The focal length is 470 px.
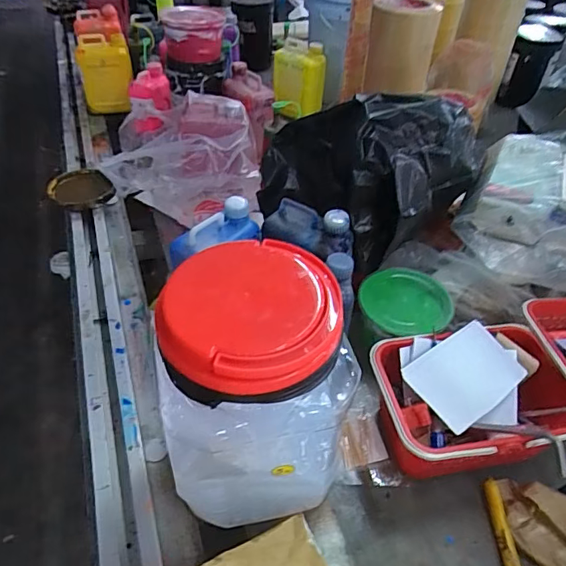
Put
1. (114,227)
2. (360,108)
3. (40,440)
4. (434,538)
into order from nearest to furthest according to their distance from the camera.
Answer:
(434,538), (360,108), (114,227), (40,440)

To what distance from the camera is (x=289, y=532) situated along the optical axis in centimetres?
42.2

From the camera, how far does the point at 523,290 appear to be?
60.5cm

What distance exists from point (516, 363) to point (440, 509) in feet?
0.547

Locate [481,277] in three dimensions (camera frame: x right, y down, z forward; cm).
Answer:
(25.8, -0.7, 61.7)

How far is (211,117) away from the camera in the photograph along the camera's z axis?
0.756 meters

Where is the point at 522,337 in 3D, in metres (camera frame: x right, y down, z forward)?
(0.261, 0.059, 0.518)

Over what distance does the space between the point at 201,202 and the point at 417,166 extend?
0.367m

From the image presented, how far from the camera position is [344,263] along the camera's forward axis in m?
0.487

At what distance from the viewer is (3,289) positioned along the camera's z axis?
1749 millimetres

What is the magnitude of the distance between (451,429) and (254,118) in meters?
0.633

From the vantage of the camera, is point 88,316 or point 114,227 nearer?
point 88,316

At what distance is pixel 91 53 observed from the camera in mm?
980

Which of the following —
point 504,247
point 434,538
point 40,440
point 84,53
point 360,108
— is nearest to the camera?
point 434,538

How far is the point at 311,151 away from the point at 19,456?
125.5cm

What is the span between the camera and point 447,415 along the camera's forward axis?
1.548ft

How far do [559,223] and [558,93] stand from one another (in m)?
0.577

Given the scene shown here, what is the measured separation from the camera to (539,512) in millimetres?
461

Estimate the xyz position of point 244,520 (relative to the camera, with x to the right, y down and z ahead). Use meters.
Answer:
(-0.037, 0.225, 0.451)

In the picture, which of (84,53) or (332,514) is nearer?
(332,514)

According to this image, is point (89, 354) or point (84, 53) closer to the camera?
point (89, 354)

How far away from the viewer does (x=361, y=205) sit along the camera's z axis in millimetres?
571

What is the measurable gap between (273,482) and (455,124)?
0.454 metres
